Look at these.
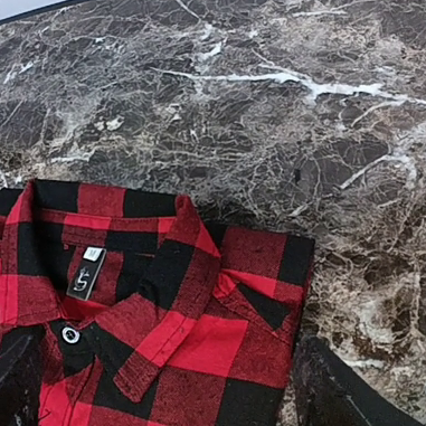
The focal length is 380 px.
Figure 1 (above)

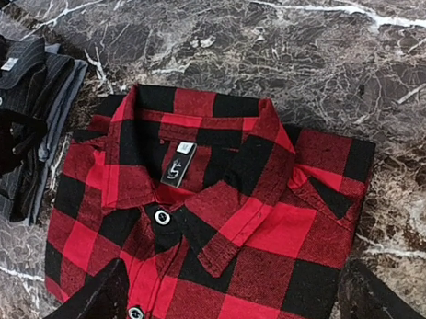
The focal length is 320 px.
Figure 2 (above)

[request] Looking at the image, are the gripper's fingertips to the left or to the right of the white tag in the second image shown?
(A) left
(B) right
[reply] B
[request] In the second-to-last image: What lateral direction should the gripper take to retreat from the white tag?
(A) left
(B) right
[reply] B
